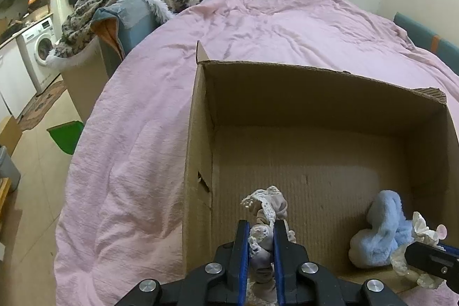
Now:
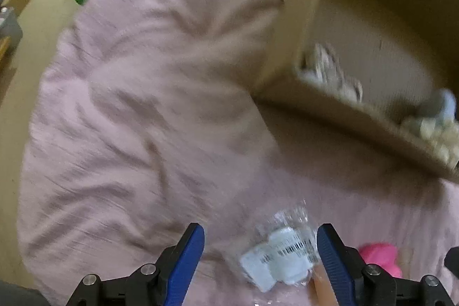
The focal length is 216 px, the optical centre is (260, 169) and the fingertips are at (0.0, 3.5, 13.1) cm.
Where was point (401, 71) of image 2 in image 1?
[337, 189]
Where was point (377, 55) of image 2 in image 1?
[307, 191]
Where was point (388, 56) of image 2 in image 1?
[318, 183]
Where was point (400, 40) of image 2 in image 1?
[330, 152]
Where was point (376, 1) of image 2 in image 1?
[292, 130]
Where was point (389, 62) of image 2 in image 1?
[321, 188]
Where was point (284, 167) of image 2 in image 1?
out of view
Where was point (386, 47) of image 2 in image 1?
[315, 175]
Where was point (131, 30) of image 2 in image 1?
[105, 235]
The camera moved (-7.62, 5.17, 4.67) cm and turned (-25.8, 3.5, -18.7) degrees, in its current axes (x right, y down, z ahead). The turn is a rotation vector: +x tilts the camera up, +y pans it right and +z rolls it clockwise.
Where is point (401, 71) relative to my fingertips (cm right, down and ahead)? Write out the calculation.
Same point in image 1: (337, 189)
Lens distortion: too large to triangulate
Depth by eye ~ 18.2 cm
Right of the camera ~ 15.4 cm
Down from the camera ~ -10.8 cm
From the fingertips = (right, down, depth) - fingertips = (15.4, -10.8, 18.2) - (0.0, 3.5, 13.1) = (15.4, -14.3, 5.1) cm
Between the fingers? no
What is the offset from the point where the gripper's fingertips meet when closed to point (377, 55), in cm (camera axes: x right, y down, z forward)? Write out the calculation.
Same point in image 1: (307, 191)
Lens distortion: too large to triangulate
Depth by eye ~ 17.4 cm
Right of the camera ~ 11.9 cm
Down from the camera ~ -11.6 cm
From the fingertips = (right, down, depth) - fingertips = (11.9, -11.6, 17.4) - (0.0, 3.5, 13.1) = (11.9, -15.1, 4.3) cm
Between the fingers? no
